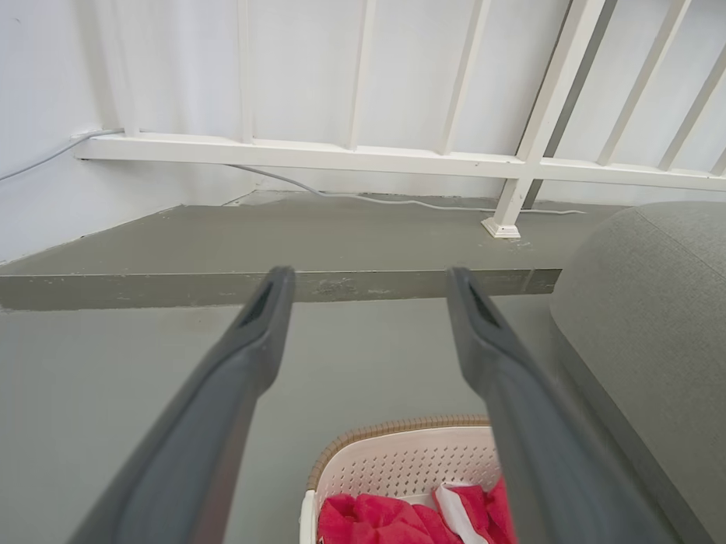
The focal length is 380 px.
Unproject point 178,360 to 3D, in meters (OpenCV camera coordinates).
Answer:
(-0.286, 0.138, 0.583)

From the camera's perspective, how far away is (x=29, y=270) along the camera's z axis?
0.579 metres

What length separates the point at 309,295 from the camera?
710 millimetres

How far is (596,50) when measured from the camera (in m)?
0.835

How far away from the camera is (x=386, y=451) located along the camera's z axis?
0.407 metres

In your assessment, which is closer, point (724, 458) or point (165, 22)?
point (724, 458)

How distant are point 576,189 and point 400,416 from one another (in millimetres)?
886

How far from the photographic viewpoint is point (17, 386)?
1.662ft

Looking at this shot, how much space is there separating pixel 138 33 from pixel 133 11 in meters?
0.032

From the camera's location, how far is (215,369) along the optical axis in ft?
0.244

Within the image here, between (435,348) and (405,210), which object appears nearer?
(435,348)

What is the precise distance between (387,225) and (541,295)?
14.63 inches

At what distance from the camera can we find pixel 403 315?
733 millimetres

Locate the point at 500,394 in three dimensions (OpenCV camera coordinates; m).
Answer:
(0.026, 0.023, 0.072)

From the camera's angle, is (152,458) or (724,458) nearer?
(152,458)

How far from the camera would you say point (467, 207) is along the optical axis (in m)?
0.981

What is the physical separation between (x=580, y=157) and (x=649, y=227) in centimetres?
61.4

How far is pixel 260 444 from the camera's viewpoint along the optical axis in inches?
19.85

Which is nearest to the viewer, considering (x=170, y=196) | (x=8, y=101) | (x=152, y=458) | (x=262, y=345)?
(x=152, y=458)

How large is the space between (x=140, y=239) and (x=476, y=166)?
0.663m

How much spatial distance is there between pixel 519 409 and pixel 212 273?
2.102ft

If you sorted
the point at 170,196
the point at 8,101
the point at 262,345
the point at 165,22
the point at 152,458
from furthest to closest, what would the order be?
the point at 170,196 → the point at 165,22 → the point at 8,101 → the point at 262,345 → the point at 152,458

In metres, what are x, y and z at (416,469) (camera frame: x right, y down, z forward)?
(0.061, 0.225, 0.437)
